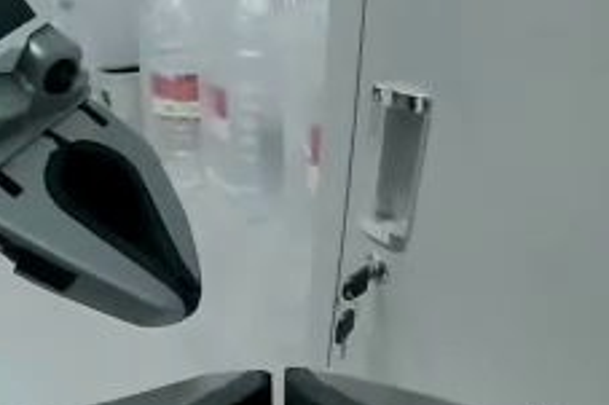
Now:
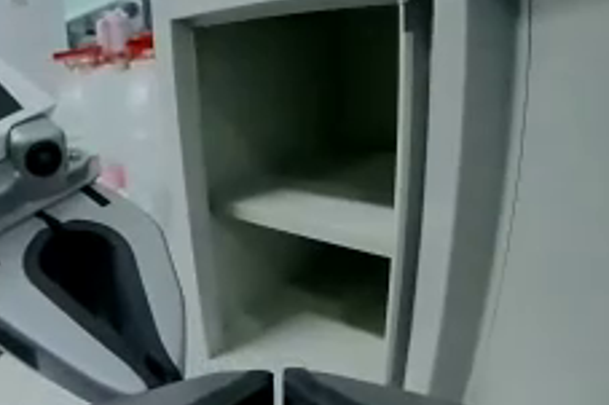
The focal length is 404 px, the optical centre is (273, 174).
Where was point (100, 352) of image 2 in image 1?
moved
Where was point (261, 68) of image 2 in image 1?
out of view
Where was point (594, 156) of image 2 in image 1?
out of view
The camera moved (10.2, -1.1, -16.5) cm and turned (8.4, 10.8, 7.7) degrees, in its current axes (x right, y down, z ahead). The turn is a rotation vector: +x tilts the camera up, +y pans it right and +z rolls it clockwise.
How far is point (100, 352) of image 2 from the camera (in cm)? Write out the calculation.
In image 1: it moved, so can't triangulate
Depth: about 14.2 cm
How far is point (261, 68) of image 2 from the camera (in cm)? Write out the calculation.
In image 1: out of view, so can't triangulate
Depth: about 55.6 cm
